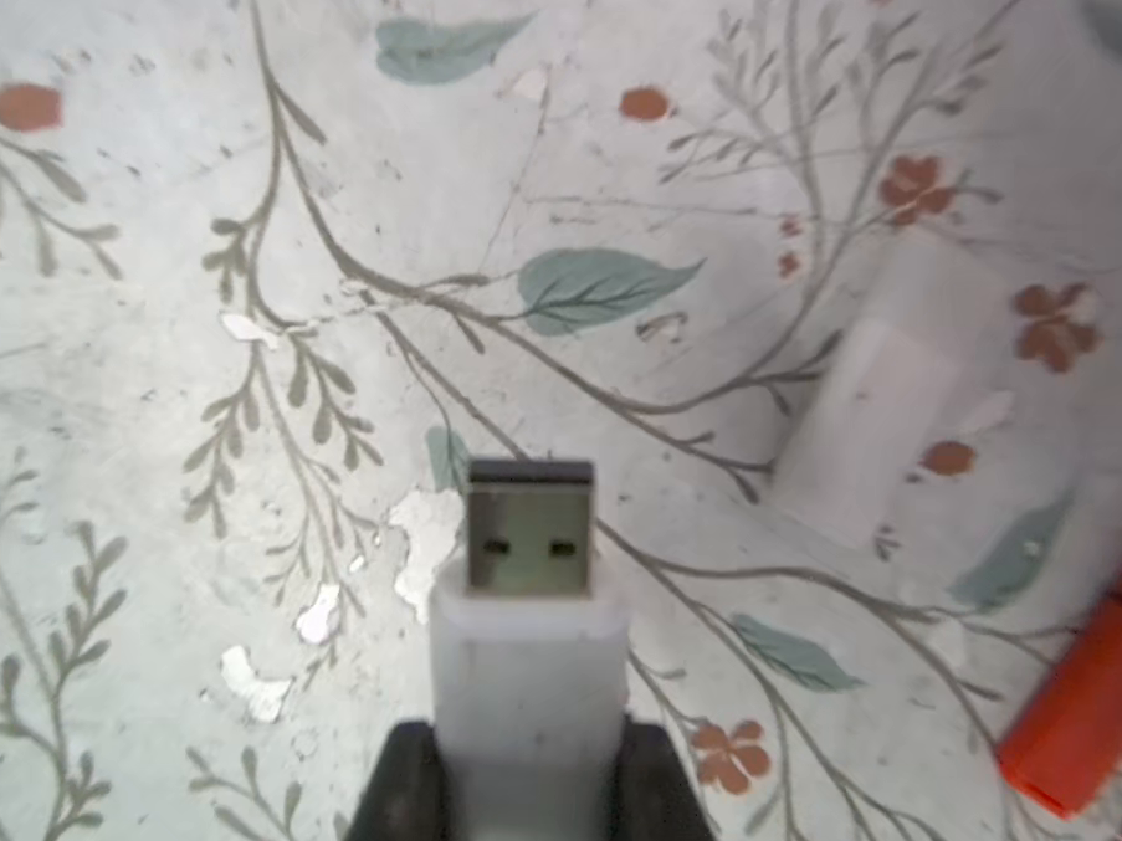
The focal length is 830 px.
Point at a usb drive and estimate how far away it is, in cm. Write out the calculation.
Location: (526, 609)
Opposite edges: (432, 675), (626, 680)
Apparent span = √((626 − 432)² + (680 − 675)²) = 194 px
True span ≈ 2.0 cm
Depth = focal length × true span ÷ apparent span = 830 × 2.0 ÷ 194 = 8.6 cm
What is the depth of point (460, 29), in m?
0.137
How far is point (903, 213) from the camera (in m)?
0.146
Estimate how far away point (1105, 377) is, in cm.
15.3
